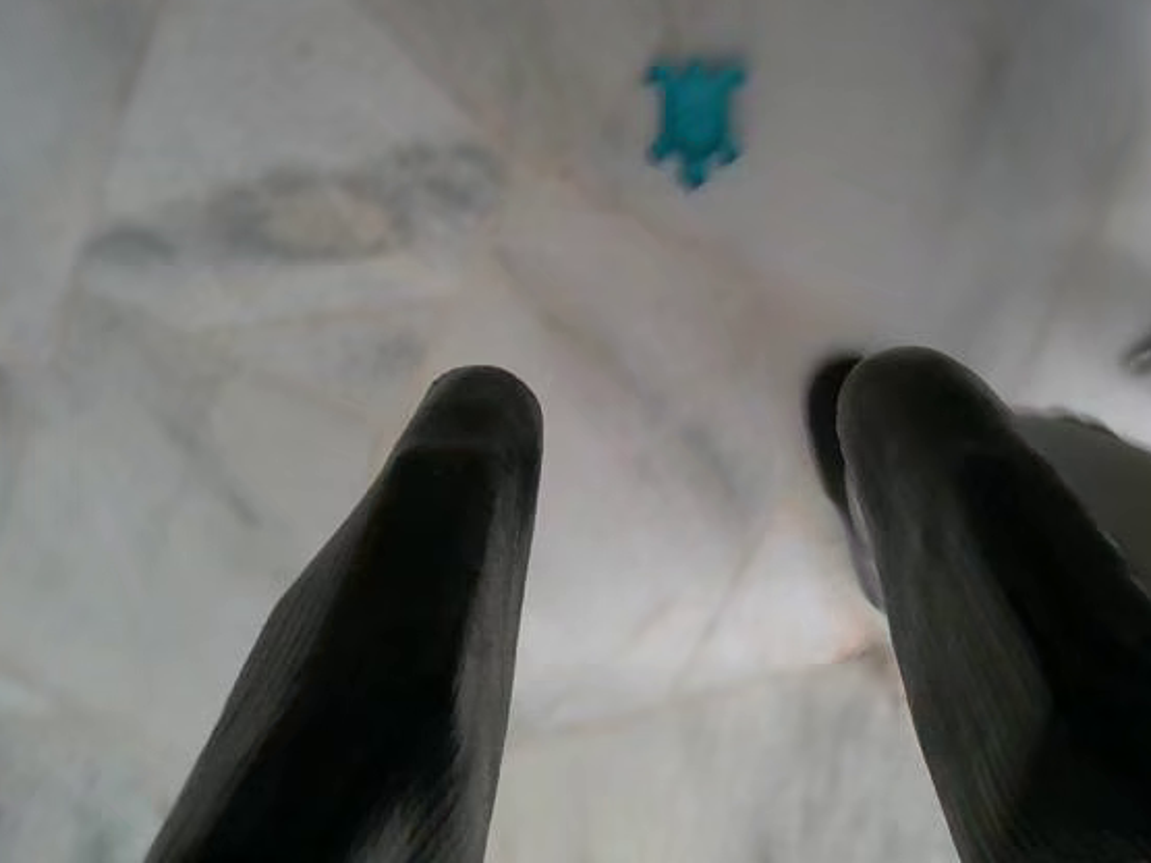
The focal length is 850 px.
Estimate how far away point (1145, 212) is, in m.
0.58
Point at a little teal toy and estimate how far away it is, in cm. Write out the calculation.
Location: (697, 117)
Edges: (695, 57), (695, 187)
Apparent size = 187 - 57 = 130 px
Actual size: about 9.2 cm
Distance = focal length * actual size / apparent size = 850 * 9.2 / 130 = 60.2 cm
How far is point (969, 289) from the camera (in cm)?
60.5
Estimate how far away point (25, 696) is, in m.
0.81
